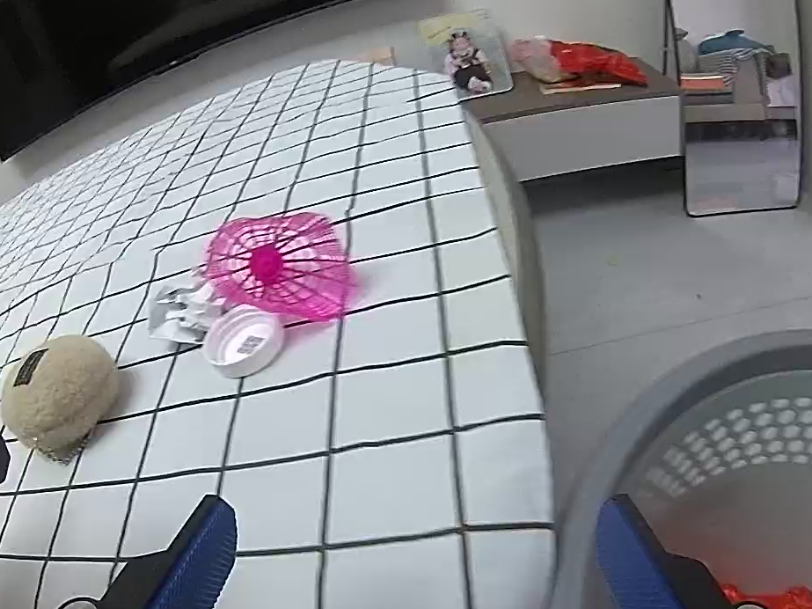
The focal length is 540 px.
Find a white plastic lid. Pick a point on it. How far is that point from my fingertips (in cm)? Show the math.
Where the fingertips would meet: at (421, 523), depth ~ 12.9 cm
White plastic lid: at (245, 340), depth ~ 25.3 cm
Ahead = object depth - fingertip depth = 25.3 - 12.9 = 12.4 cm
Right of the fingertips ~ -8.4 cm
Down from the fingertips ~ -5.3 cm
Total distance = sqrt(ahead**2 + right**2 + down**2) = sqrt(12.4**2 + (-8.4)**2 + (-5.3)**2) = 15.9 cm
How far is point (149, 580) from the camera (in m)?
0.08
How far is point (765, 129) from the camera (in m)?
1.20
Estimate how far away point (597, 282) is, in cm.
127.1
